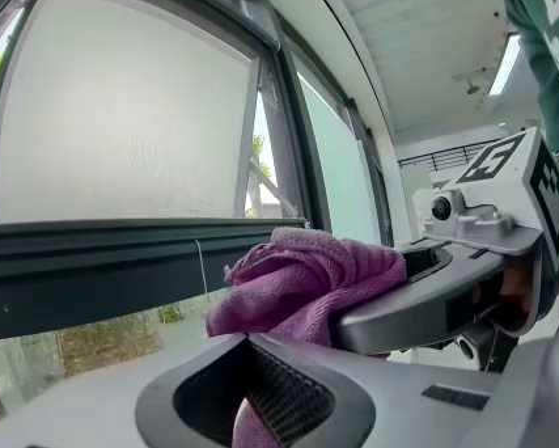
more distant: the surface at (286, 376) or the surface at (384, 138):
the surface at (384, 138)
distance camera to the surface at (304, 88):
109.7 centimetres
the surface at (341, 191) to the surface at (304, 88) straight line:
68.1 centimetres
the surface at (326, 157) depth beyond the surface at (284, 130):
52.6 centimetres
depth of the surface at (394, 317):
7.8 centimetres
